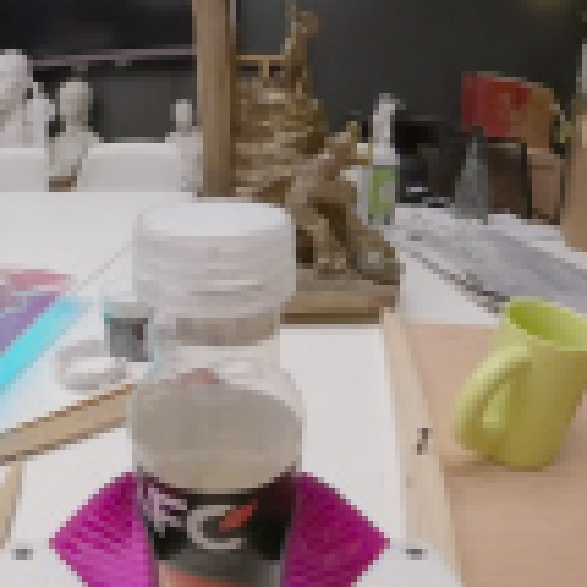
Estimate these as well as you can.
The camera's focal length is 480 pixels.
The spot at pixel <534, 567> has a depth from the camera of 21 cm.
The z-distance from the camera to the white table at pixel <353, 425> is 34 cm.
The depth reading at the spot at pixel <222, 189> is 57 cm.
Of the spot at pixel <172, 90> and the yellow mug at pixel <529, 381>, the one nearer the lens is the yellow mug at pixel <529, 381>.
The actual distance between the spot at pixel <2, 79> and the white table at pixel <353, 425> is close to 245 cm.
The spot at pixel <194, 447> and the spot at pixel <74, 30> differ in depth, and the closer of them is the spot at pixel <194, 447>.
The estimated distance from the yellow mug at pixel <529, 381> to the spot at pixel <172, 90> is 247 cm.
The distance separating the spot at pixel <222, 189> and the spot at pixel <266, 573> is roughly 50 cm.
